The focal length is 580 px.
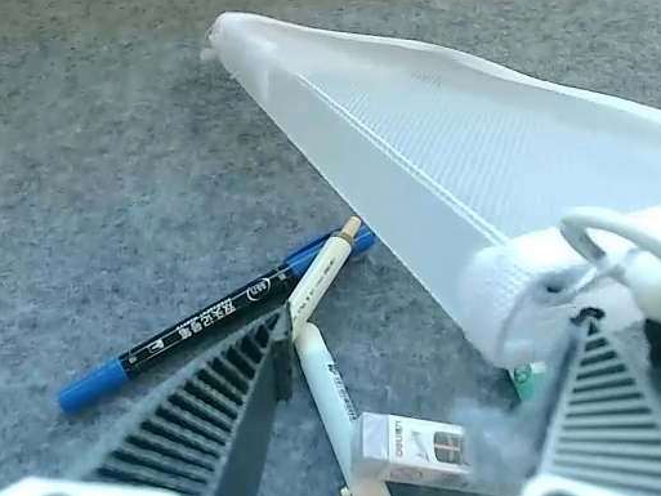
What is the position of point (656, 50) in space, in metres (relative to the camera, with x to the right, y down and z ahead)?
(0.192, -0.116, 0.351)

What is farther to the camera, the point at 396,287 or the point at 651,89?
the point at 651,89

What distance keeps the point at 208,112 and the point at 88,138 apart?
0.065m

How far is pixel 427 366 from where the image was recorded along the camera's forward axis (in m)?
0.230

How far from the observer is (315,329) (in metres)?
0.236

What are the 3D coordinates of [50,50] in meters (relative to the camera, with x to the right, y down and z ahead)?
(-0.172, -0.121, 0.350)

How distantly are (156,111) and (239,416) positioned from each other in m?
0.258

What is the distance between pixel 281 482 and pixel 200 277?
0.307ft

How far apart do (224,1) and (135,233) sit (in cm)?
19.5

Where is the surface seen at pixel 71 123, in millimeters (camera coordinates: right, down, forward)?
(-142, -68, 313)

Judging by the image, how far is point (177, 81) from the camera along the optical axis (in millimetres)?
334

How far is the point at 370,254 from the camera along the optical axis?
263 mm

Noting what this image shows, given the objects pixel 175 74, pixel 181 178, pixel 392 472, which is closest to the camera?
pixel 392 472

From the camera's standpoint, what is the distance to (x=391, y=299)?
24.8 cm

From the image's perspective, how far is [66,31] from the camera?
1.186 feet

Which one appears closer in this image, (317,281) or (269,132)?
(317,281)

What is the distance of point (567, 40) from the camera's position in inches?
14.03

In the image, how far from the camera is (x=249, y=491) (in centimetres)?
10.1

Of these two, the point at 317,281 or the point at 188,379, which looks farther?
the point at 317,281

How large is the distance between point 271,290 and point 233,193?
63 millimetres

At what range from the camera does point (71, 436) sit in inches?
8.41

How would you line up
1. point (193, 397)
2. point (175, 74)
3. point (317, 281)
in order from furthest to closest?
point (175, 74), point (317, 281), point (193, 397)

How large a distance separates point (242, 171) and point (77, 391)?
129mm
